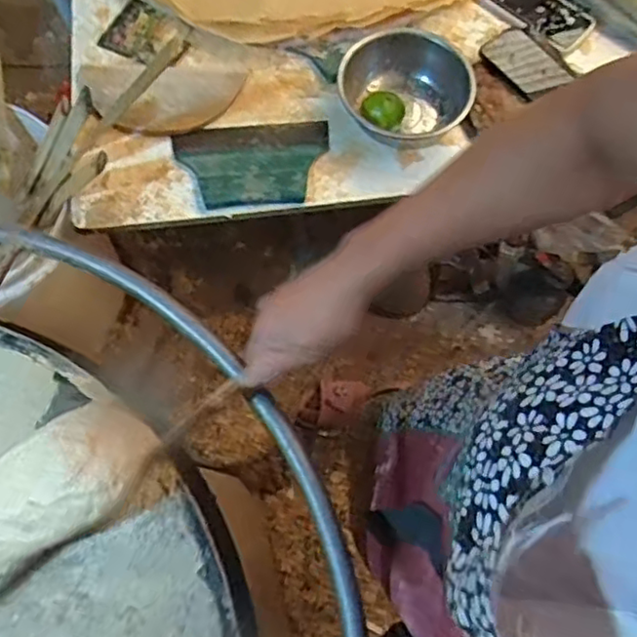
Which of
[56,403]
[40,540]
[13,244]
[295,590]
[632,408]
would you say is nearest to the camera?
[632,408]

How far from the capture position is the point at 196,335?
57.7 centimetres

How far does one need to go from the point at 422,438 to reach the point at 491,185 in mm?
254

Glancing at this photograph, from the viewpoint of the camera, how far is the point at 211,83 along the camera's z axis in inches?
33.39

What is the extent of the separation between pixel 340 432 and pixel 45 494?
3.071 ft

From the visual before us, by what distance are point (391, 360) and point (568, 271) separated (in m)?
0.409

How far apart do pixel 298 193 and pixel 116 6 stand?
1.330 feet

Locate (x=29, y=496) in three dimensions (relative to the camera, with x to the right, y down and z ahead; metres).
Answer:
(-0.198, 0.121, 0.463)

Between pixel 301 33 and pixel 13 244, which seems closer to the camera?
pixel 13 244

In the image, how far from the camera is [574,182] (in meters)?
0.427

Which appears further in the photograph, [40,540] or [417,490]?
[417,490]

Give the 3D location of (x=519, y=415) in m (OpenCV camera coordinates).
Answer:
(0.093, 0.044, 0.302)

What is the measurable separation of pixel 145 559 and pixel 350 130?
564 mm

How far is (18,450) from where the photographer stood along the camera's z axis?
0.482 m

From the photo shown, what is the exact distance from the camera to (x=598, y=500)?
0.259 metres

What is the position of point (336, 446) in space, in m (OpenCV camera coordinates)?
(0.037, 0.261, 1.357)

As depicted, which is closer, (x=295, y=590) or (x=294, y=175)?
(x=294, y=175)

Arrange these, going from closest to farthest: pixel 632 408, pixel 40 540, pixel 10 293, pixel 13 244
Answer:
pixel 632 408 → pixel 40 540 → pixel 13 244 → pixel 10 293

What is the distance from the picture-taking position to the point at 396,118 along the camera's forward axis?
0.799 metres

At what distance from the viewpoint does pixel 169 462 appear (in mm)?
521

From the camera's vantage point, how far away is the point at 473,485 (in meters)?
0.304

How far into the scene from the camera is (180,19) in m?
0.870

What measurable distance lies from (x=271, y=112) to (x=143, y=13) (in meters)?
0.244
